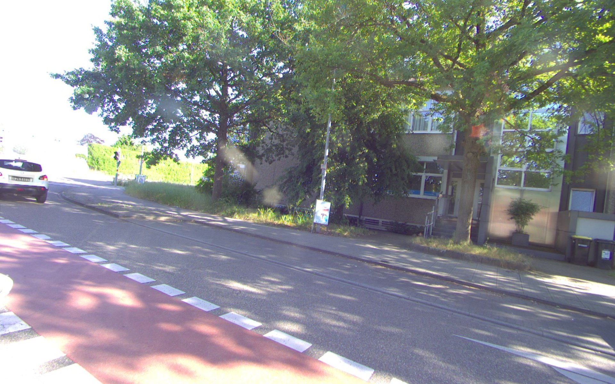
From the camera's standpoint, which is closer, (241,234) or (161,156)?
(241,234)

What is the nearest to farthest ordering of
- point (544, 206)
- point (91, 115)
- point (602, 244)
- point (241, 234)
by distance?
point (241, 234)
point (602, 244)
point (91, 115)
point (544, 206)

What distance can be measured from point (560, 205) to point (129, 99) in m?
21.5

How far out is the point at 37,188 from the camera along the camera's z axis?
1146 centimetres

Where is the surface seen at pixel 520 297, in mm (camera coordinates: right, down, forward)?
(4411, 1943, 6604)

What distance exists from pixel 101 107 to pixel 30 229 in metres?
9.06

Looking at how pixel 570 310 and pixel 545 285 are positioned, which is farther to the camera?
pixel 545 285

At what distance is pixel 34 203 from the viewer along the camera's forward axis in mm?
12155

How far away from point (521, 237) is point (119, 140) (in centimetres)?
8323

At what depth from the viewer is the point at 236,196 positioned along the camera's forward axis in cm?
1765

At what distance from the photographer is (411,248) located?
1064cm

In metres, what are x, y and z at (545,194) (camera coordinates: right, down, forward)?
(11.71, -0.30, 15.60)

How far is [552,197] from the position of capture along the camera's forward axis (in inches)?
610

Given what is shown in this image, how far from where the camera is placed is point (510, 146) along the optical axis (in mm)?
14080

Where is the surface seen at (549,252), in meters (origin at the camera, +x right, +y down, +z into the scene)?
(9.81, 2.04, 12.87)

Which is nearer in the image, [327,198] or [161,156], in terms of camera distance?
[327,198]

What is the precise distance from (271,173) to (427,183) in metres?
11.5

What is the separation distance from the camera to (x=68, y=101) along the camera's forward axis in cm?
1334

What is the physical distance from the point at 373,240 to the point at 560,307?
6501 mm

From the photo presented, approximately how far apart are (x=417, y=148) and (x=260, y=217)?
10742mm

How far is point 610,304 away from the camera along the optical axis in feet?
21.6

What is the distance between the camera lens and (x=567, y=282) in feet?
27.0

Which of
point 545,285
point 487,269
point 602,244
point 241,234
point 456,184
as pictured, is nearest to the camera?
point 545,285
